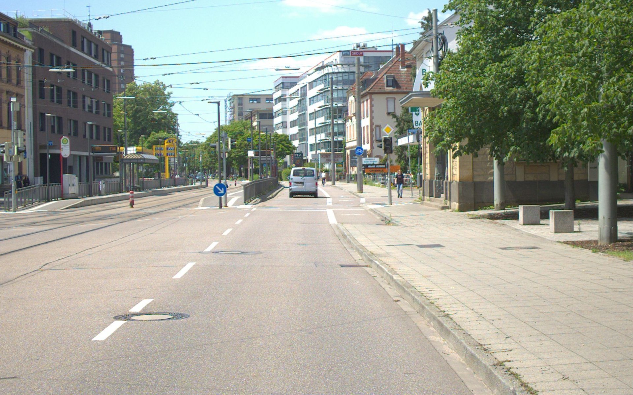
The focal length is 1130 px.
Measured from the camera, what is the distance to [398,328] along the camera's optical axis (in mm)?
11447

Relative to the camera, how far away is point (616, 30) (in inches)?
746

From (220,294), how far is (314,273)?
12.3 feet

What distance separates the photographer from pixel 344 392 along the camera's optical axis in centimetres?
799

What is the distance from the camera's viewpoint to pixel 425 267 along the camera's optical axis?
17.7m

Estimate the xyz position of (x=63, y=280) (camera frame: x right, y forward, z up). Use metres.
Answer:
(-3.76, 16.98, -1.31)

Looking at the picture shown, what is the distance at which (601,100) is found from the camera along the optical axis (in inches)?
797

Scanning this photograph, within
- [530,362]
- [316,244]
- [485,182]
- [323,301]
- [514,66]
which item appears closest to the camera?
[530,362]

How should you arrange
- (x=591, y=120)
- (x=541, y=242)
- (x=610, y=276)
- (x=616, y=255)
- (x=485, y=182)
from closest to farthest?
(x=610, y=276) → (x=616, y=255) → (x=591, y=120) → (x=541, y=242) → (x=485, y=182)

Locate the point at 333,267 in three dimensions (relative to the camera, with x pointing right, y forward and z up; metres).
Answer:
(0.32, 19.23, -1.25)

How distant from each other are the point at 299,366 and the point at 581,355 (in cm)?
221

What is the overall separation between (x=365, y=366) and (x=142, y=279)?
835 centimetres

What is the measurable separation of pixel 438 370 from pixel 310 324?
2851 millimetres

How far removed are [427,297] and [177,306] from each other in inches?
116

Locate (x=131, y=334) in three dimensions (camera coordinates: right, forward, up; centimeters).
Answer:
(-174, 1073, -133)

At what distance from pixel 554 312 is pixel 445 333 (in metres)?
1.21

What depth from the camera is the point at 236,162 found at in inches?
2017

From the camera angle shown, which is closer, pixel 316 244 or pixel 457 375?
pixel 457 375

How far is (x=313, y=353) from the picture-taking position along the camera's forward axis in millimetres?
9675

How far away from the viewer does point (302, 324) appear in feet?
38.0

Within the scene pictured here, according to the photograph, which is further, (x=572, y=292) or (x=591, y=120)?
(x=591, y=120)

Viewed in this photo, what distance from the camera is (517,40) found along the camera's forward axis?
32538 mm

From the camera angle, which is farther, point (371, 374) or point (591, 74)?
point (591, 74)
